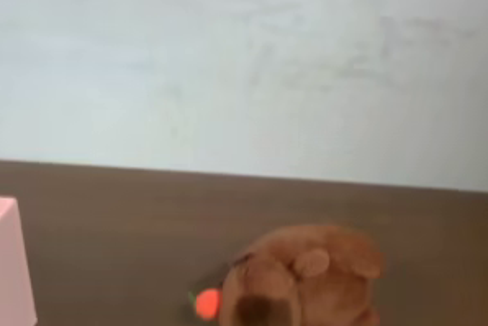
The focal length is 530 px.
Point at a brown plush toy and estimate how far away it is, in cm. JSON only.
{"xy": [293, 295], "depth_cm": 35.1}
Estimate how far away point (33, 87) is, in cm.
61.9
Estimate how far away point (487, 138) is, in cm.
63.5
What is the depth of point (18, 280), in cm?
36.2
